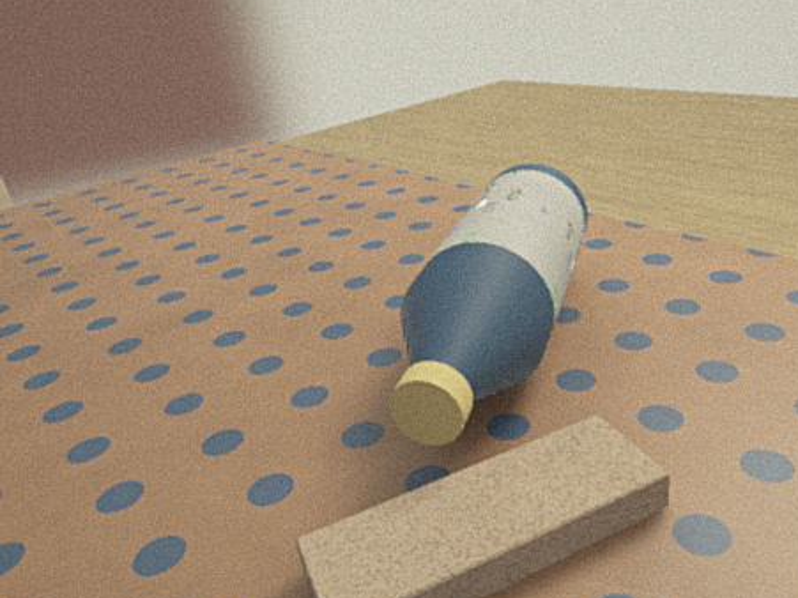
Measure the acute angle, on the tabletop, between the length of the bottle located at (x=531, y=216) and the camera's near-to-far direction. approx. 25 degrees
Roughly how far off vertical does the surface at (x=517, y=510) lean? approx. 90 degrees
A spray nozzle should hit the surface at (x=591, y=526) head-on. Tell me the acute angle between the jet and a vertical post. approx. 90 degrees
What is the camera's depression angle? approx. 26 degrees
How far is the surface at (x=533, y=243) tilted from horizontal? approx. 41 degrees
